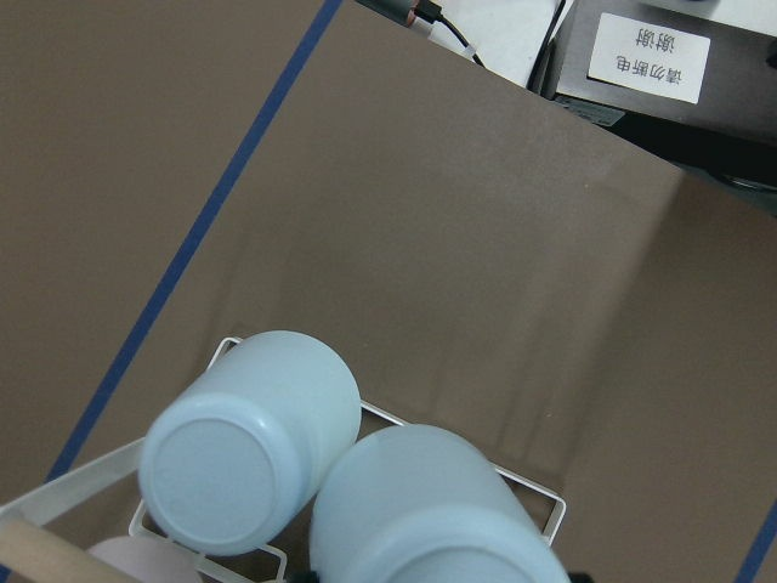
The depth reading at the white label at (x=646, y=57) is 40 cm.
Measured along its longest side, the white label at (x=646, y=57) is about 8 cm.
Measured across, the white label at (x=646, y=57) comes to 5 cm.
